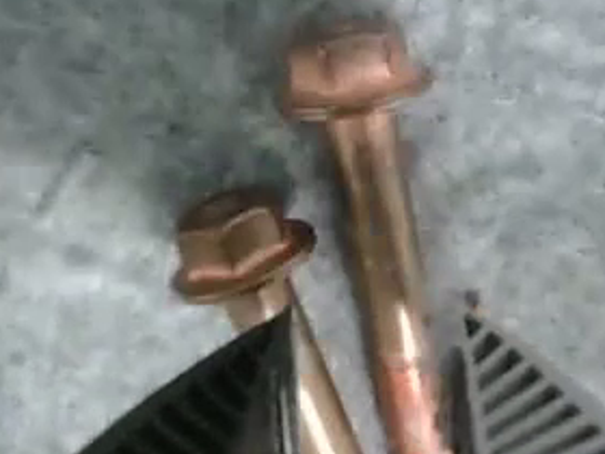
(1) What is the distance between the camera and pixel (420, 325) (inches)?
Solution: The camera is 5.4 in from pixel (420, 325).
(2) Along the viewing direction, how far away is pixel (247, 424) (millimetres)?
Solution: Around 114 mm.
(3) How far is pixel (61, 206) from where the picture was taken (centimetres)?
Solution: 14.1 cm, roughly.
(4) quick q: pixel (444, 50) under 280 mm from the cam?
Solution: yes
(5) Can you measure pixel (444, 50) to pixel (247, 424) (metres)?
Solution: Just about 0.058 m.
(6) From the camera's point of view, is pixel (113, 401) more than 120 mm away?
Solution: yes
